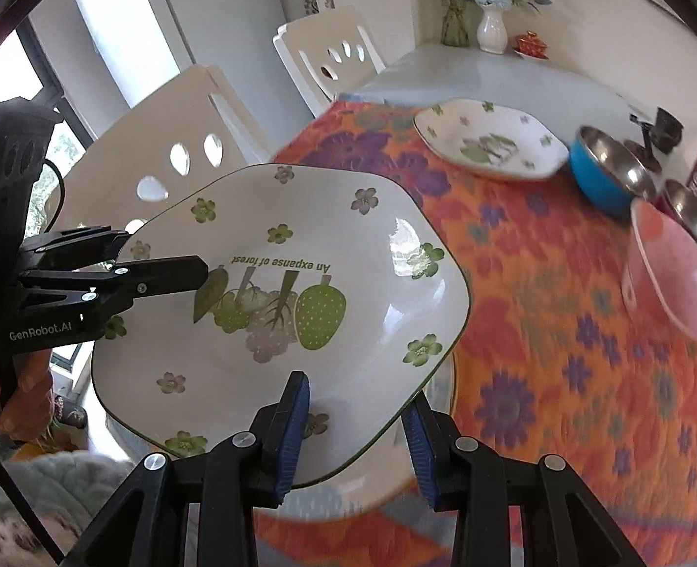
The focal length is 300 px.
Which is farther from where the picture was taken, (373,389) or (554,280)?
(554,280)

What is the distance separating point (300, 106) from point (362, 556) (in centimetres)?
139.7

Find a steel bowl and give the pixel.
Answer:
[696, 214]

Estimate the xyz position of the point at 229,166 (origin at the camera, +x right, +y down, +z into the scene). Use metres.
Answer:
(-0.190, -0.191, 0.435)

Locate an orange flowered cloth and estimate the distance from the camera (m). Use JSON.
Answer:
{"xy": [568, 352], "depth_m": 0.173}

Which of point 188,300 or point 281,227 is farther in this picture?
point 281,227

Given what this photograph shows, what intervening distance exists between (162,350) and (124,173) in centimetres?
30.6

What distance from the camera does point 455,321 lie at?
112 mm

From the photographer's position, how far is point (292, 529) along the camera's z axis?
14.2cm

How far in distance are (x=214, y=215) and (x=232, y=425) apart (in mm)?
125

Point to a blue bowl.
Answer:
(607, 170)

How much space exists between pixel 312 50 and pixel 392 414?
2.154 feet

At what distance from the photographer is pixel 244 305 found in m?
0.157

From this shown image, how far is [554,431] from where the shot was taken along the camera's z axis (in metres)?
0.146

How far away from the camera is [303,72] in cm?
47.4

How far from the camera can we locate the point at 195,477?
60 mm

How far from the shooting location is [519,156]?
0.961 feet

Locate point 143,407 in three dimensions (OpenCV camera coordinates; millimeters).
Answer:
(-100, 57, 113)

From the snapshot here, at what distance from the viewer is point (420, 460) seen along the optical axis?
0.252 feet

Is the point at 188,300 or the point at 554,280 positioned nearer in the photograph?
the point at 188,300

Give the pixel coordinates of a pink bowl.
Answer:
(671, 273)
